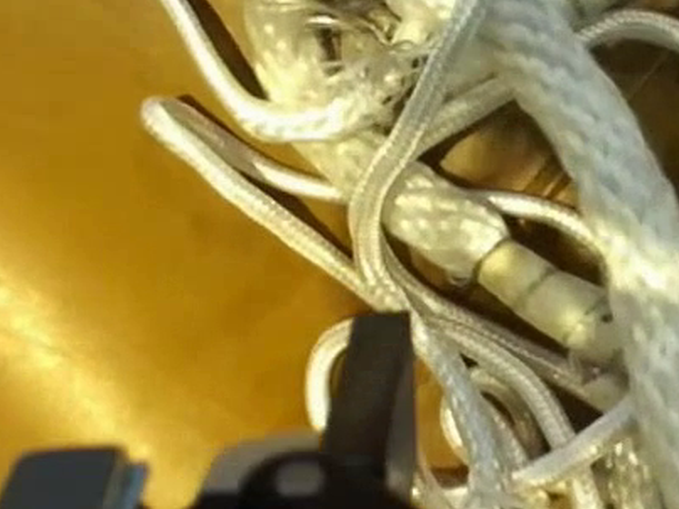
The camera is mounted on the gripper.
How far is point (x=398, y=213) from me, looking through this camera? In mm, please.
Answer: About 293 mm.
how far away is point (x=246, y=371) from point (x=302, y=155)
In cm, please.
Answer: About 5.7 cm.
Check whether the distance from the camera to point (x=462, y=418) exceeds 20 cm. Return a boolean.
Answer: True
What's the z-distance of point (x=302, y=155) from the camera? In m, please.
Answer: About 0.312 m.
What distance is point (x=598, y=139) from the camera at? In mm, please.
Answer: About 251 mm.
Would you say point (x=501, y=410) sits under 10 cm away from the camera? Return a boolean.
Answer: False
